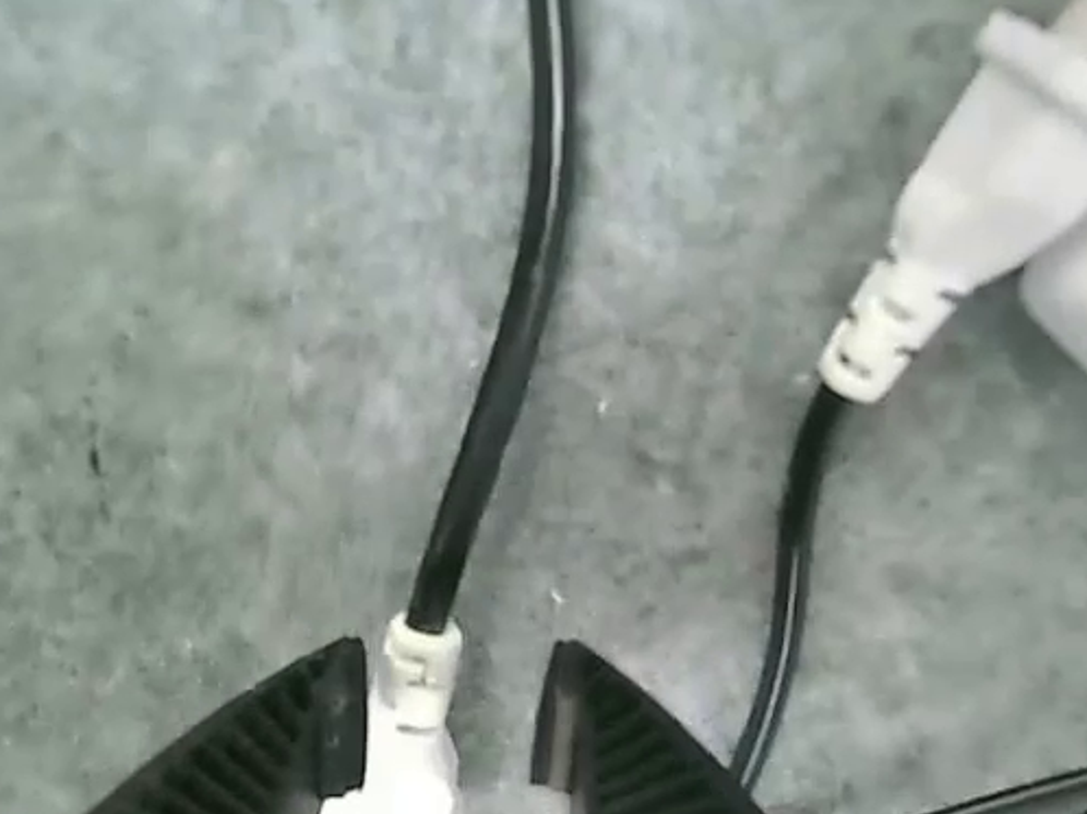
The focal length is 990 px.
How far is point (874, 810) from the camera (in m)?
0.158
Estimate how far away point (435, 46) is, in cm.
10.9
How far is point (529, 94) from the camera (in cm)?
11.1
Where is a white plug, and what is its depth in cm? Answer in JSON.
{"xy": [1029, 149], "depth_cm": 9.6}
